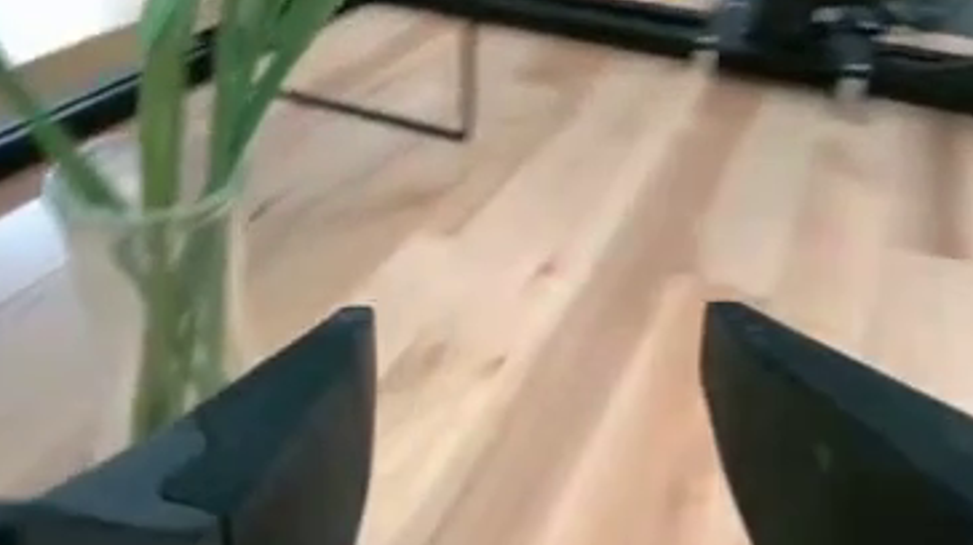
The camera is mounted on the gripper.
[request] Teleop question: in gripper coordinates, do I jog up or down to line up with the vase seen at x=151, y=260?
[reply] Shift down.
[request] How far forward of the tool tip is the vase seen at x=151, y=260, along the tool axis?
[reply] Roughly 0.086 m ahead of the tips.
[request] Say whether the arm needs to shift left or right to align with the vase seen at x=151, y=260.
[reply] The answer is left.
